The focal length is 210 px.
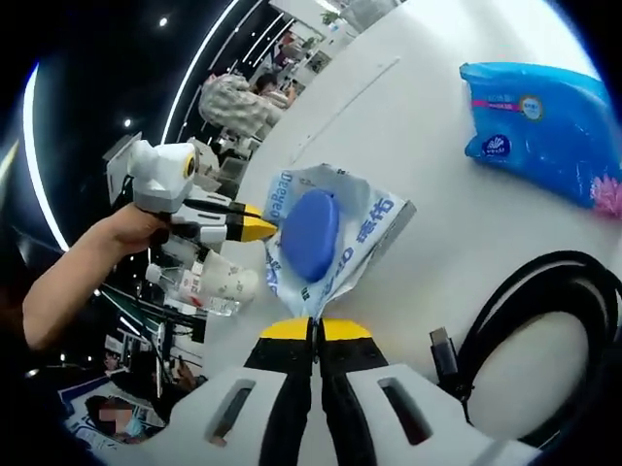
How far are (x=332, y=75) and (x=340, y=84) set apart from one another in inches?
6.72

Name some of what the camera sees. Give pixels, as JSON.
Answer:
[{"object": "blue tissue pack", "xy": [544, 127]}, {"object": "coiled black cable", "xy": [506, 314]}, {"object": "pouch", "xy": [322, 244]}]

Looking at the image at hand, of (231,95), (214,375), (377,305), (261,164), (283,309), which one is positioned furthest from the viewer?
(231,95)

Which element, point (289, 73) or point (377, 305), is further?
point (289, 73)

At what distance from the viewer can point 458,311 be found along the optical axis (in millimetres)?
83

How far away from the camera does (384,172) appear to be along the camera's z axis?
0.176 m

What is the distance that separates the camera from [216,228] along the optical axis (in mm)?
196

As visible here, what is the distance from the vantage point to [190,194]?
20.6 cm

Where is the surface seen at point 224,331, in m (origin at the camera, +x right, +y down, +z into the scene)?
(-0.181, 0.207, 0.352)

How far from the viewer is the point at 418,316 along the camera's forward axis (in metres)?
0.102

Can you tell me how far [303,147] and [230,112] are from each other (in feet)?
5.587

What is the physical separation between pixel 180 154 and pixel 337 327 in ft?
0.634

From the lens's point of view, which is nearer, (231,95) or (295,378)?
(295,378)

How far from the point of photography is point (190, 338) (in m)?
1.411

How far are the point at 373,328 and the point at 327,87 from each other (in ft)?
1.883

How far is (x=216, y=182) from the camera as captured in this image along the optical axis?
317.0 cm

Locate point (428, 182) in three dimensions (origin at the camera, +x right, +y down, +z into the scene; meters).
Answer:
(0.084, -0.035, 0.132)

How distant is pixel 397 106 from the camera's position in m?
0.194
